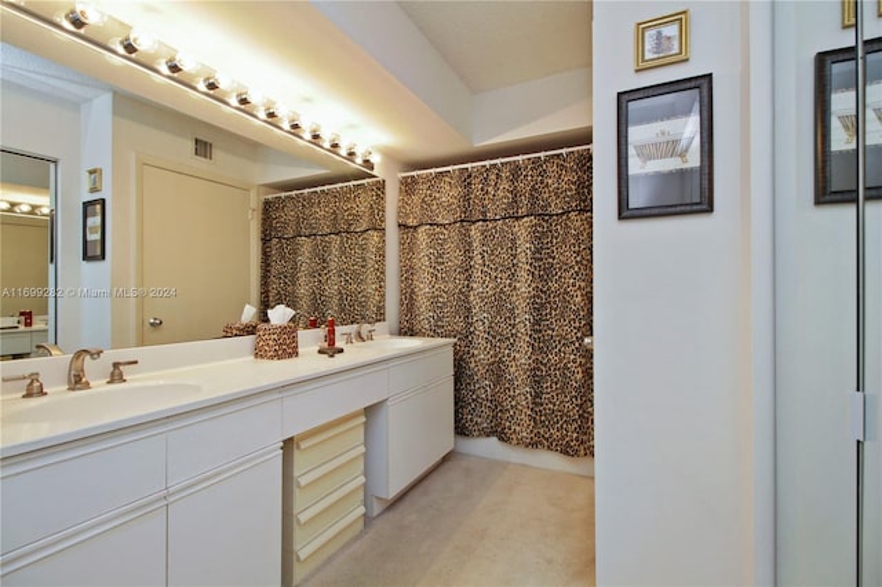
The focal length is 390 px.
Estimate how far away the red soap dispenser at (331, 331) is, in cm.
221.9
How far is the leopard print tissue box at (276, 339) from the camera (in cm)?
187.0
